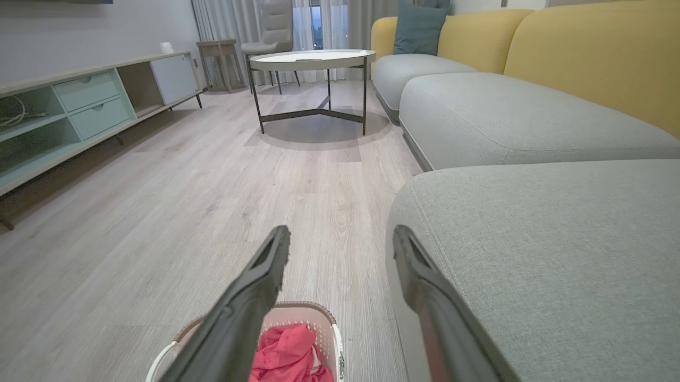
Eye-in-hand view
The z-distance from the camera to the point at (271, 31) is 320.9cm.
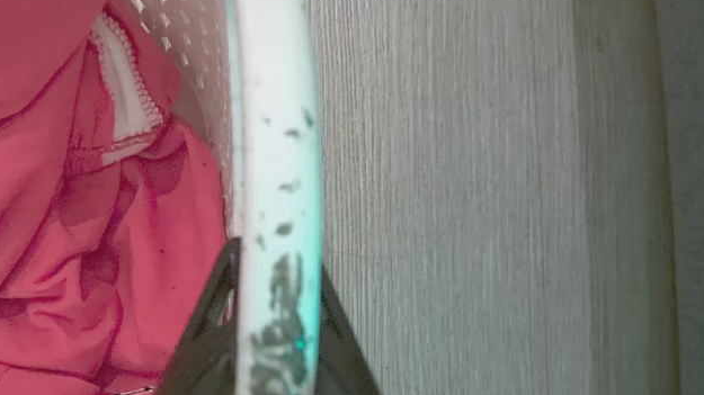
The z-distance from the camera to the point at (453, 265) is 25.1cm.
